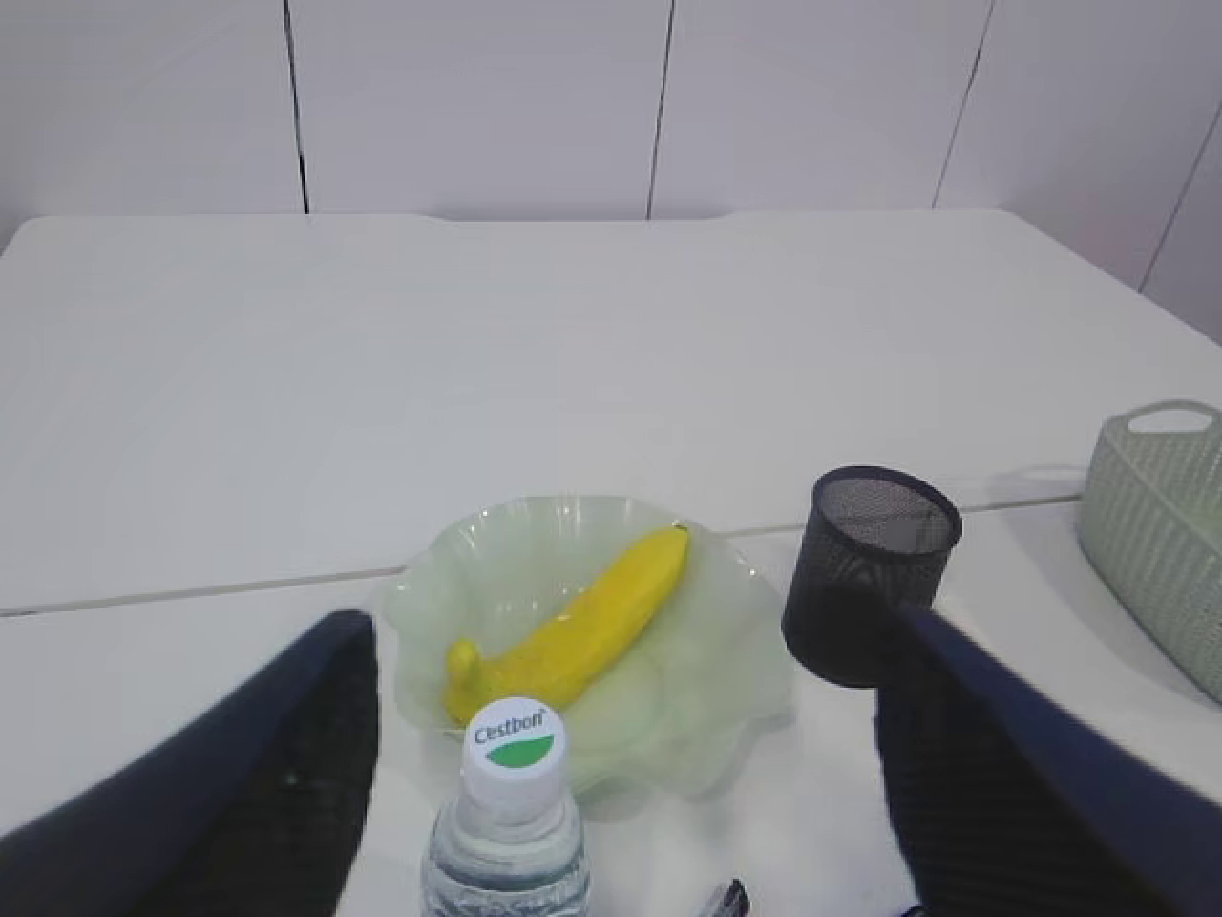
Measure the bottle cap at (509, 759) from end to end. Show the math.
Physical size ≈ 3.1 cm
Opposite edges: (463, 759), (564, 759)
Apparent size = 564 - 463 = 101 px
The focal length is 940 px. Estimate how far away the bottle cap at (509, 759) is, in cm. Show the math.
Depth = focal length · physical size / apparent size = 940 · 3.1 / 101 = 28.9 cm
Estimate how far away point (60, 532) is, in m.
0.607
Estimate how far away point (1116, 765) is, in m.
0.082
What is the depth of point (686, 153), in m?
1.128
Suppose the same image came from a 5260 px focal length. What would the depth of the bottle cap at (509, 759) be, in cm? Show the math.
Depth = focal length · physical size / apparent size = 5260 · 3.1 / 101 = 161.4 cm
